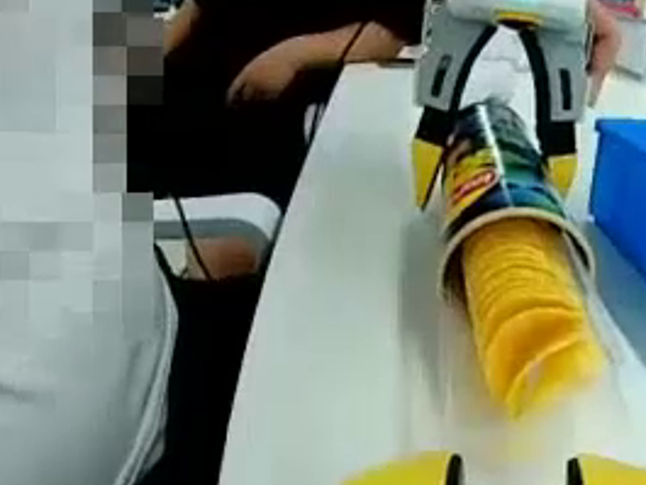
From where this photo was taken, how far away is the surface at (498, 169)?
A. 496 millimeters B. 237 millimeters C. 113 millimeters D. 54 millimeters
B
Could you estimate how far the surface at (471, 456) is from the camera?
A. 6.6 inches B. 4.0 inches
A
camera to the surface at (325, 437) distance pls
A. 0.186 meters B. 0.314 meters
A
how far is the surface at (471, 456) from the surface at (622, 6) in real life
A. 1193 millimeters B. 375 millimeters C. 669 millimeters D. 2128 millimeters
A
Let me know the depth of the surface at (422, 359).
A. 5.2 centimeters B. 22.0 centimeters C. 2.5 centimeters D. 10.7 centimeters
B
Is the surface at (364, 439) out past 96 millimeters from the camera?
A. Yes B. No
A
